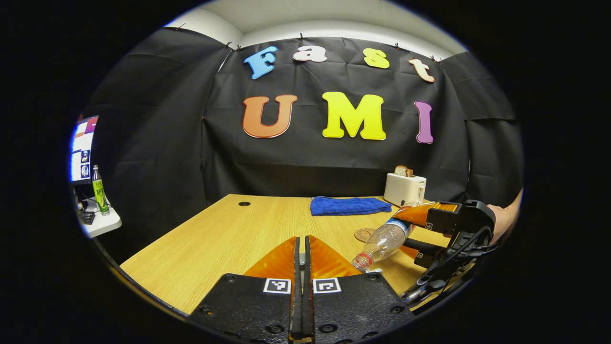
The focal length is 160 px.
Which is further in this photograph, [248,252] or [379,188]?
[379,188]

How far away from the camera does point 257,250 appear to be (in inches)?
11.93

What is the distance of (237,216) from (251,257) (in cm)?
25.5

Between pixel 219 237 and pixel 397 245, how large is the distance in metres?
0.407

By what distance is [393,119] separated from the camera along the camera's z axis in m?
0.680

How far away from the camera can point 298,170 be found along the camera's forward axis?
0.752 metres

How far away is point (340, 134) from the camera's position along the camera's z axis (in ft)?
2.378

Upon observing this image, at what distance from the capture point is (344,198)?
0.729m

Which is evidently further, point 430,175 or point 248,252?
point 430,175

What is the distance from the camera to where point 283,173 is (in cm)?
76.0

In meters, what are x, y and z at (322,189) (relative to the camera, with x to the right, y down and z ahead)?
(0.094, 0.076, 0.760)

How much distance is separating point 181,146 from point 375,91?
1149 mm

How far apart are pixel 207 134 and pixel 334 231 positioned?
0.892 metres

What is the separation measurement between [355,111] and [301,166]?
44.2 centimetres

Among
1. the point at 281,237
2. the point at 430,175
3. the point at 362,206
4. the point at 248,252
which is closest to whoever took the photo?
the point at 248,252

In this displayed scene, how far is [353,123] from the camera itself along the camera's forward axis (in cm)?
71.0

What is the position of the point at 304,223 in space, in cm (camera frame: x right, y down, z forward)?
(0.2, 17.4, 46.8)

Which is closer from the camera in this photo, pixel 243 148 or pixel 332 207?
pixel 332 207

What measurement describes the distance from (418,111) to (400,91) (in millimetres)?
174

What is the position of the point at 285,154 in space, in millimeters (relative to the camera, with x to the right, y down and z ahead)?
(-96, -125, 750)

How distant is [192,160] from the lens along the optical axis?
2.312ft

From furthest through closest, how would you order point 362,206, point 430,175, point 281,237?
point 430,175
point 362,206
point 281,237

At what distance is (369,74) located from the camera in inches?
26.27
